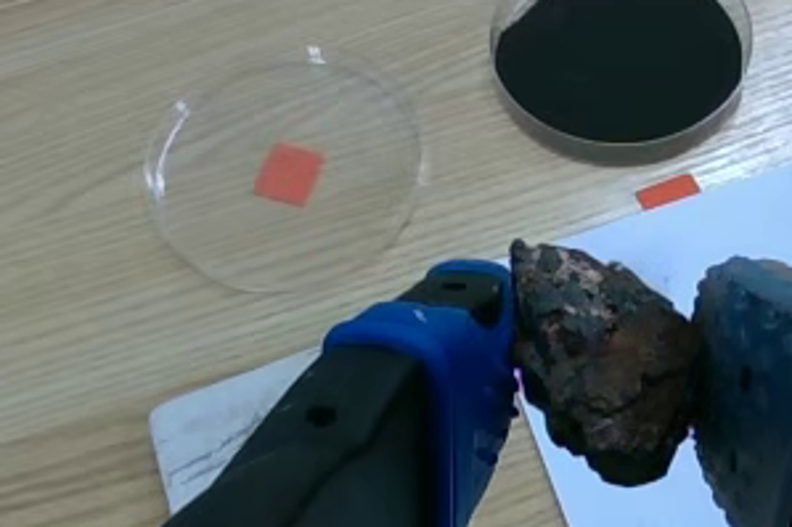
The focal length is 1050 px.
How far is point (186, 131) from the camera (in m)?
0.359
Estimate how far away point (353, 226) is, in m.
0.339
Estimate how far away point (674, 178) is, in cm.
33.9
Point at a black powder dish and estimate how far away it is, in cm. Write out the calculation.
Position in the image: (623, 48)
Edge pixels: (494, 52), (748, 52)
Span in pixels = 748 - 494 = 254 px
Actual span: about 8.7 cm
Depth = focal length * actual span / span in pixels = 1050 * 8.7 / 254 = 36.0 cm
